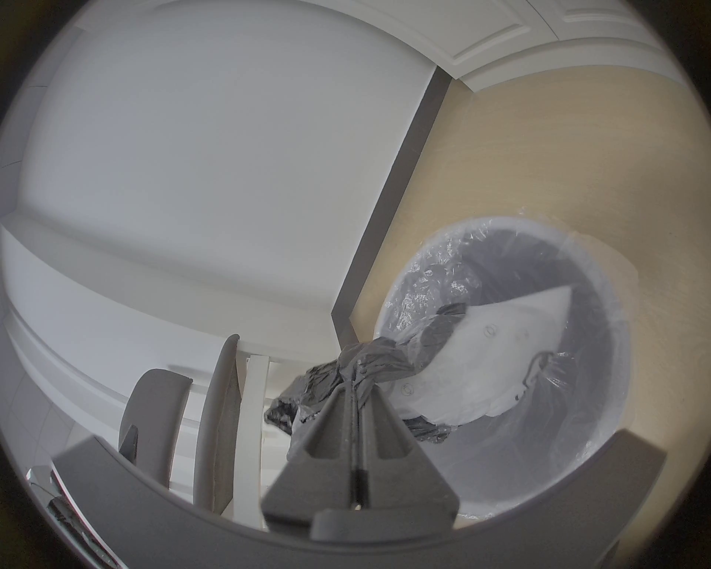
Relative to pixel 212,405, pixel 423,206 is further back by 37.9 cm.
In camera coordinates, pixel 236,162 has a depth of 52.9 cm.
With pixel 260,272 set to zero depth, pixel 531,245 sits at -61.7 cm.
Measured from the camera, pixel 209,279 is 66.4 cm away.
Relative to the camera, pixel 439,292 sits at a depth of 19.0 cm.
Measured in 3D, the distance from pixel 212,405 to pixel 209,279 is 61.2 cm.
